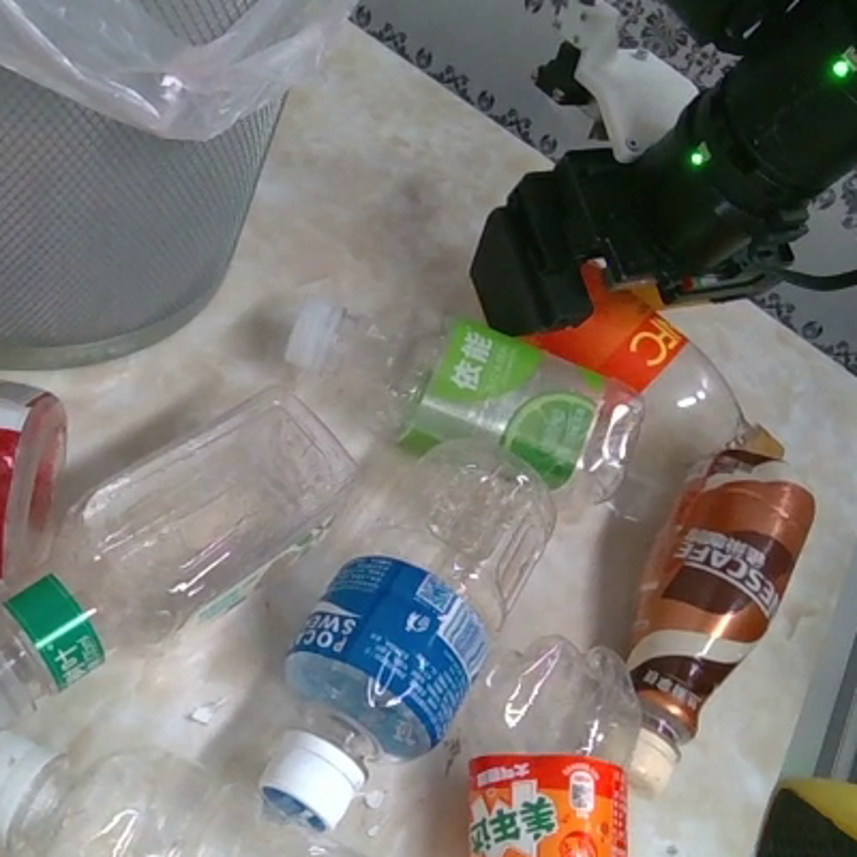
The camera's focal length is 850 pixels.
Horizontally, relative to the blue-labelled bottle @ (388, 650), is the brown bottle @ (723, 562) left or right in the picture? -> Right
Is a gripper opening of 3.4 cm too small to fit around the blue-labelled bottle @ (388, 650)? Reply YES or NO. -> YES
